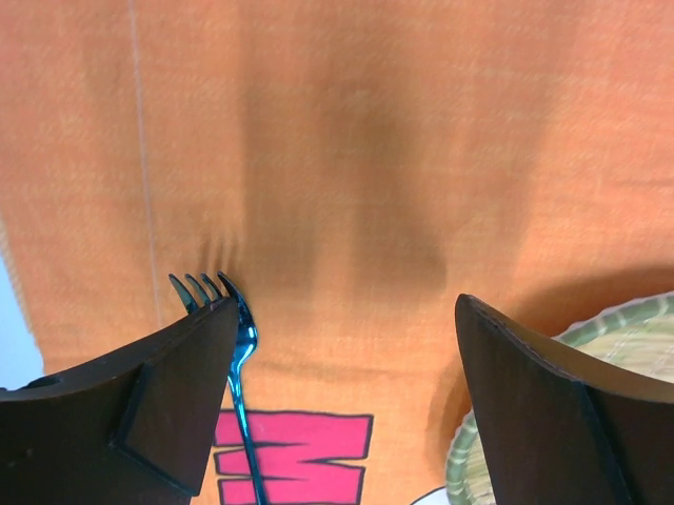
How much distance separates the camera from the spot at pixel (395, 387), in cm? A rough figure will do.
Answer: About 18 centimetres
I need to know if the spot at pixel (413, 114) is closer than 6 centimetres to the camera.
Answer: No
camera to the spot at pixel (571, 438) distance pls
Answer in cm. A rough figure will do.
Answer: About 7 centimetres
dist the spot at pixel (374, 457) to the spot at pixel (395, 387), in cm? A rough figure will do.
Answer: About 5 centimetres
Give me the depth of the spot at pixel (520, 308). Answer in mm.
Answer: About 168 millimetres
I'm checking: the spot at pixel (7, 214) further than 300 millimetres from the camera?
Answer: No
